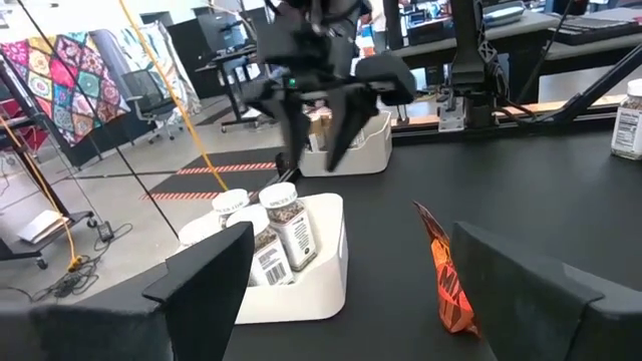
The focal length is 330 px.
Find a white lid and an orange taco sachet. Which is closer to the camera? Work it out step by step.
White lid: at (277, 196), depth ≈ 37.7 cm
Orange taco sachet: at (455, 310), depth ≈ 28.2 cm
Depths: 28.2 < 37.7
Closer to the camera: orange taco sachet
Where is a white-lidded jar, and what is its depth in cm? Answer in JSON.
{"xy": [271, 272], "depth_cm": 36.0}
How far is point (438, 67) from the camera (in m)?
0.974
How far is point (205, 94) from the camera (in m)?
5.290
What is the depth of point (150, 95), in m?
4.923
